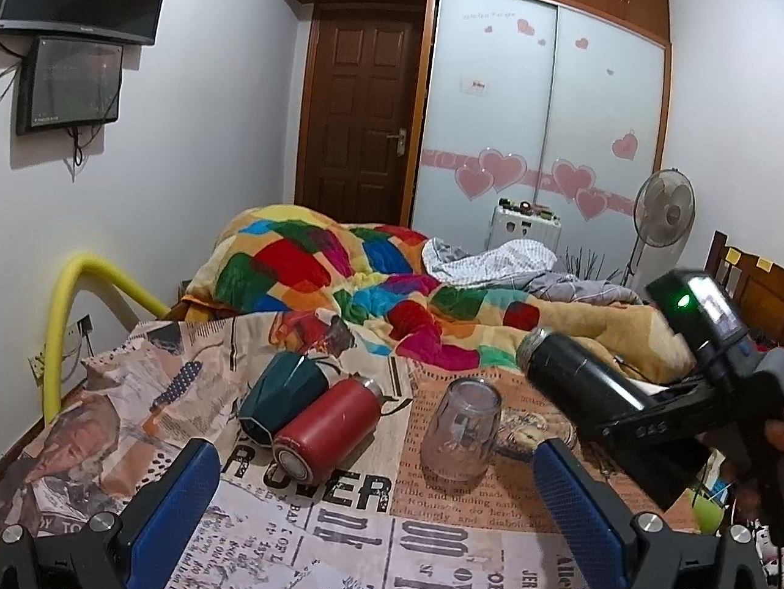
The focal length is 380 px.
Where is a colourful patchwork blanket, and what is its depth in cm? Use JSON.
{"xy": [351, 284], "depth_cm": 92.8}
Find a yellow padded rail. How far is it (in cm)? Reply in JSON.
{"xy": [57, 323], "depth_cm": 86.0}
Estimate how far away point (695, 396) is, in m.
0.16
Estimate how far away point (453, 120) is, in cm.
187.0
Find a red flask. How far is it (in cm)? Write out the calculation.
Pixel: (327, 437)
Opposite edges: (304, 409), (349, 454)
Apparent size = sqrt((349 - 304)^2 + (454 - 409)^2) = 64 px
Real size: about 5.9 cm
Depth = focal length * real size / apparent size = 380 * 5.9 / 64 = 35.0 cm
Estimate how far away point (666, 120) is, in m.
1.52
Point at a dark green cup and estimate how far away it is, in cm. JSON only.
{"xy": [278, 394], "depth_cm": 35.4}
